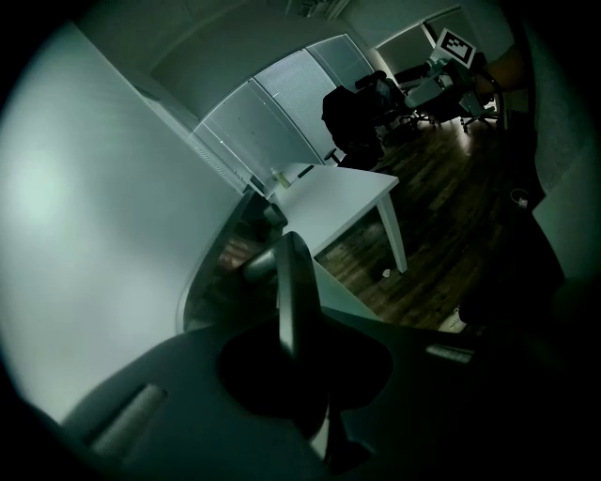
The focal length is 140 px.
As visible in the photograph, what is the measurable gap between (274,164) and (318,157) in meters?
0.838

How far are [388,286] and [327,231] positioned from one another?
72.1 cm

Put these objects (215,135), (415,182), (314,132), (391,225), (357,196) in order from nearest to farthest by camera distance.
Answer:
(357,196)
(391,225)
(415,182)
(215,135)
(314,132)

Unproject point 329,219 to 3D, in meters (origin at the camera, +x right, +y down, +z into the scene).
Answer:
(0.110, -0.069, 0.526)

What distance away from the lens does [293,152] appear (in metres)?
2.300

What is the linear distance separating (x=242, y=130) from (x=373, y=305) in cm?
283.1

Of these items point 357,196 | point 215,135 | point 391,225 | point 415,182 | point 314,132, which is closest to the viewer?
point 357,196

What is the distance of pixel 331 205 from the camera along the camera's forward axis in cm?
57.3

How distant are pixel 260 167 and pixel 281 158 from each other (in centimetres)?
39.9

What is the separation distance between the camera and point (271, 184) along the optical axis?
175.7cm

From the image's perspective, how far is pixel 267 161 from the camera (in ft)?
7.386

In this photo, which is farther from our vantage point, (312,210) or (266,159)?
(266,159)

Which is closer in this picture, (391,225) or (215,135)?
(391,225)

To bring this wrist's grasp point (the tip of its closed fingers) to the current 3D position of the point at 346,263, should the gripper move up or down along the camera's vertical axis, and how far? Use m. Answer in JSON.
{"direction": "down", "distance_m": 0.176}

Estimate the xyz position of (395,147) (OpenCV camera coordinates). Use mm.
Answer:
(1499, -1406, 1750)

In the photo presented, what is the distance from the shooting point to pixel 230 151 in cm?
198.6

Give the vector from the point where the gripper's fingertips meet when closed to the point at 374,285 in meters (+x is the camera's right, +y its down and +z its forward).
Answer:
(0.527, 0.291, 0.816)

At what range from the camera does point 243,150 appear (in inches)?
80.86

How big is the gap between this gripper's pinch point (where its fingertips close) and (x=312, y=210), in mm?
569

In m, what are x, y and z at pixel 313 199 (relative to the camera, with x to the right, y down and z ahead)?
(0.067, -0.196, 0.713)

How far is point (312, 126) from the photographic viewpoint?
2122 mm

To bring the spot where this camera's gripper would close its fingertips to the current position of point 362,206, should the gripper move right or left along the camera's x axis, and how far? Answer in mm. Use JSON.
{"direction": "right", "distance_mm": 207}

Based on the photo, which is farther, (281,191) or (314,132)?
(314,132)

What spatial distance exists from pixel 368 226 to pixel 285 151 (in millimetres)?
1939

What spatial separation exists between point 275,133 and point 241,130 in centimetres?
56.4

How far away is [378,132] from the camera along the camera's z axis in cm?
195.7

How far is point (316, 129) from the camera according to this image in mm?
2161
